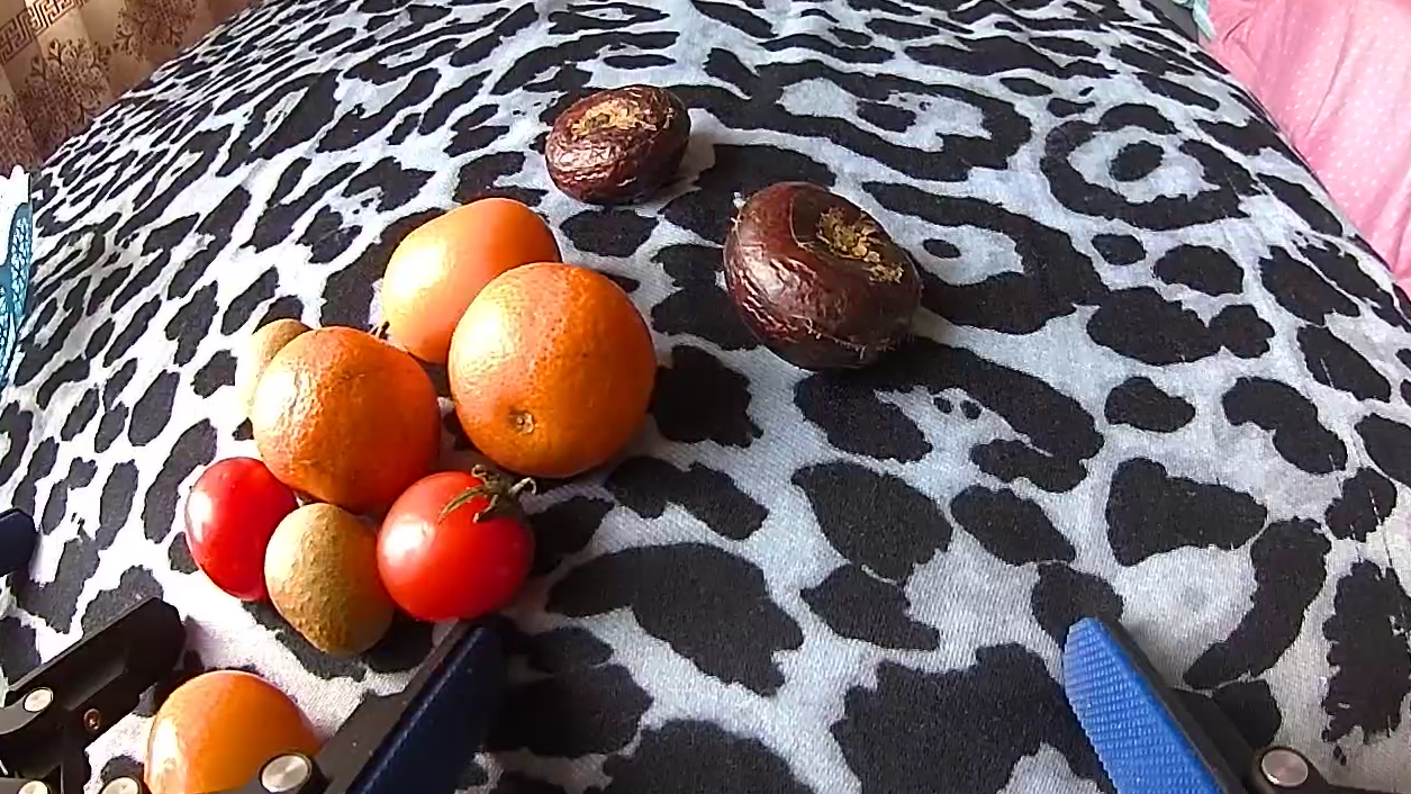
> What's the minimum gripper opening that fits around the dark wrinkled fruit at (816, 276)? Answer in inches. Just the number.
1.6
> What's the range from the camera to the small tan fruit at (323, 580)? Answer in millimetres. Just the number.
98
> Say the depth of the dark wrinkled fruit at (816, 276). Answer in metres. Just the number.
0.127
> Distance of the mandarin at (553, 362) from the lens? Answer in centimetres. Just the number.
11.0
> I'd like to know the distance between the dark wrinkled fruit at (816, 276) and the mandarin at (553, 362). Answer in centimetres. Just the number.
5.1
